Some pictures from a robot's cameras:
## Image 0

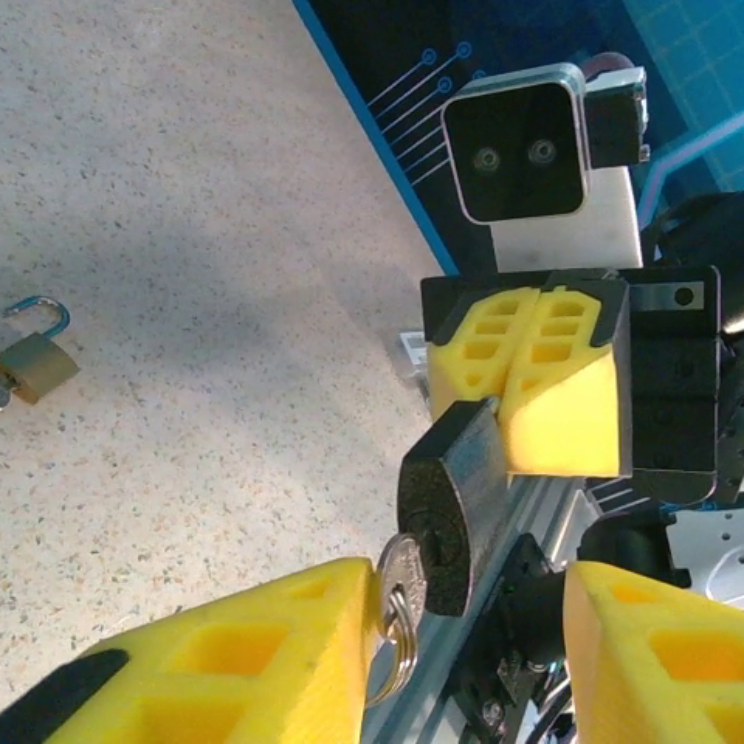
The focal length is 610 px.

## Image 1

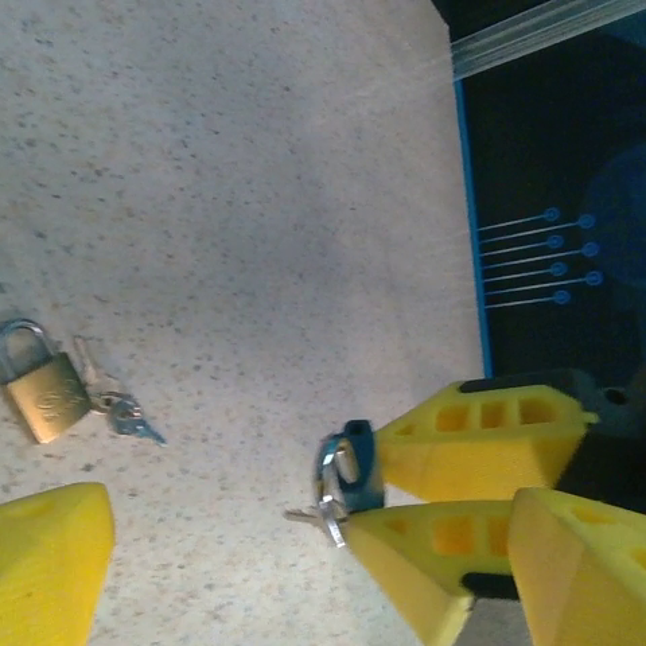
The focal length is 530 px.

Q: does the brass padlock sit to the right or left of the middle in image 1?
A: left
